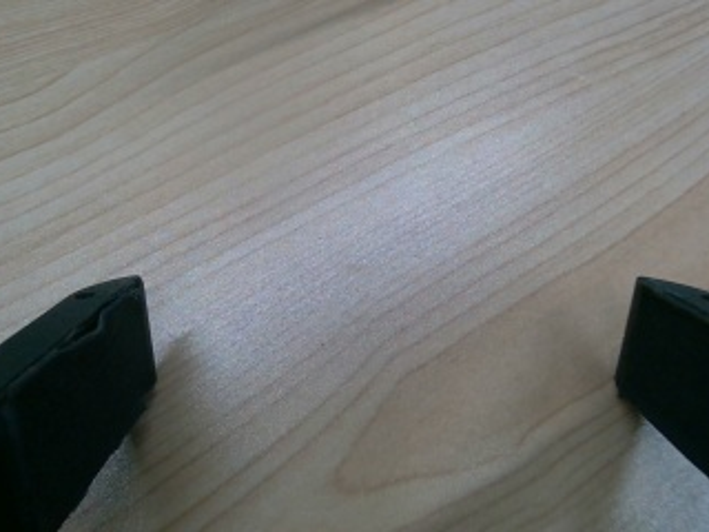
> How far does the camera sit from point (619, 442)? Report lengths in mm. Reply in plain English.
The distance between the lens and point (619, 442) is 93 mm.
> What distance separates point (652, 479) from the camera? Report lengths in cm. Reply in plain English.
The camera sees point (652, 479) at a depth of 9.0 cm.
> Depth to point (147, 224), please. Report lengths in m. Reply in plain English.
Point (147, 224) sits 0.111 m from the camera.
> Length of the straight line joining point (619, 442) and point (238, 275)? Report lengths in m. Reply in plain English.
Going straight from point (619, 442) to point (238, 275) covers 0.083 m.
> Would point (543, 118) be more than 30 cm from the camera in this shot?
no
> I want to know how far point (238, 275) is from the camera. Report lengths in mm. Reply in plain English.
Measured from the camera, point (238, 275) is 106 mm away.
